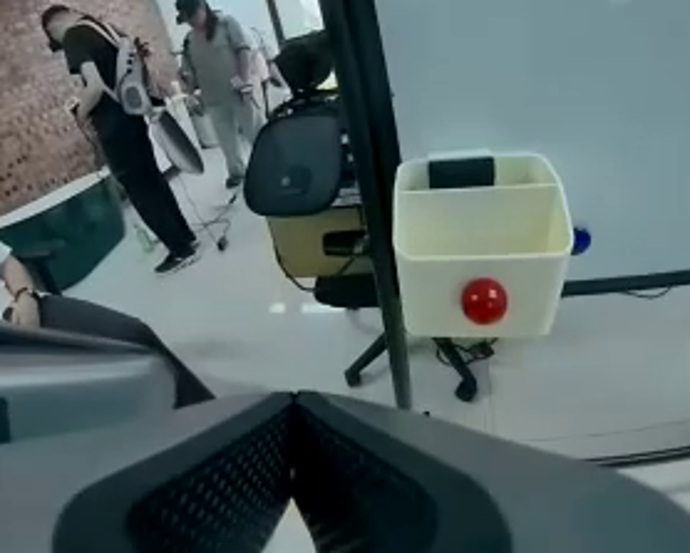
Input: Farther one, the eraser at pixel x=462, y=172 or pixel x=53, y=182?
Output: pixel x=53, y=182
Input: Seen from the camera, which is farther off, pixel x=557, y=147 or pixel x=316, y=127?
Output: pixel x=316, y=127
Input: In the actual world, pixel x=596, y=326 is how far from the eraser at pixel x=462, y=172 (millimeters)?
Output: roughly 1227 mm
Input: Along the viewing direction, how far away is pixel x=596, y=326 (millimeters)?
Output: roughly 1202 mm
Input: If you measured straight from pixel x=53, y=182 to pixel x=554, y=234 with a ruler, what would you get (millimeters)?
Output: roughly 3661 mm
